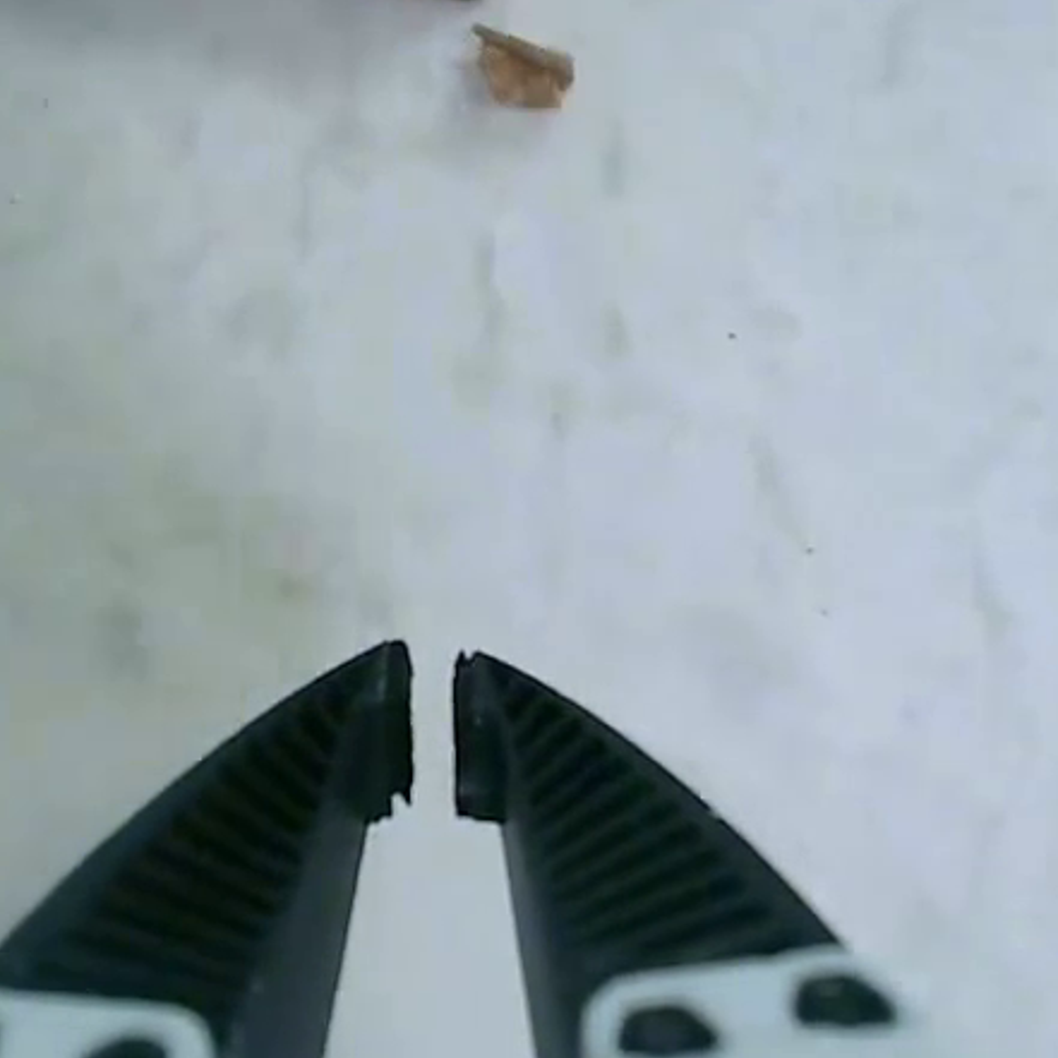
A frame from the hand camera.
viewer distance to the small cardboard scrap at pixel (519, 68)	20.5cm.
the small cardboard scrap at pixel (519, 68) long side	1.8cm.
